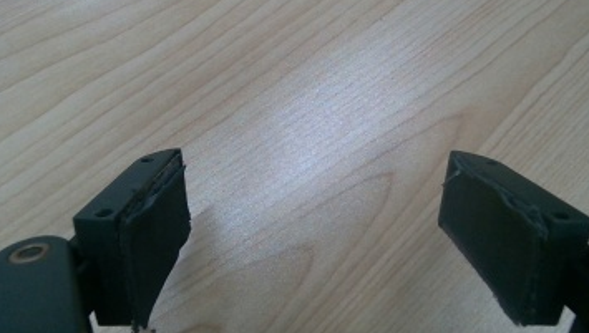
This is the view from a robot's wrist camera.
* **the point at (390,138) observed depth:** 13.5cm.
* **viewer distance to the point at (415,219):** 12.3cm.
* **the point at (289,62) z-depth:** 14.5cm.
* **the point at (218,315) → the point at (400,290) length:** 5.8cm.
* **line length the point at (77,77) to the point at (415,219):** 13.5cm.
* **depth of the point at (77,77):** 13.6cm.
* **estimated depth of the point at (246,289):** 11.0cm.
